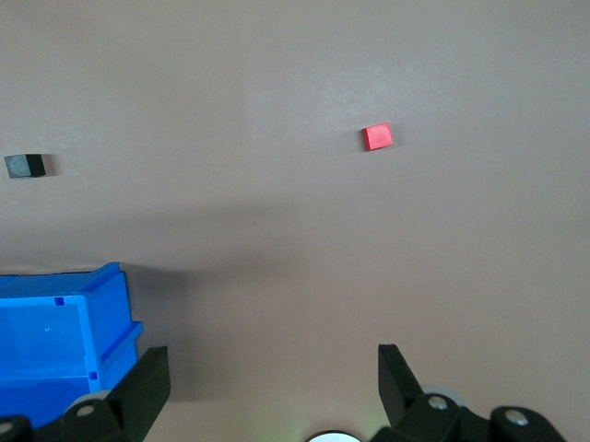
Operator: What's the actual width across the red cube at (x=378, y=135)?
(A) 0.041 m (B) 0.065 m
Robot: A
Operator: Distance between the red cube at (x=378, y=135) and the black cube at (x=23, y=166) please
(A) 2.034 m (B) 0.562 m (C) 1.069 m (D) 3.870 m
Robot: B
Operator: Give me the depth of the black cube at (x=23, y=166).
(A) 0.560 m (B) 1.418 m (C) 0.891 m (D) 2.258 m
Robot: A
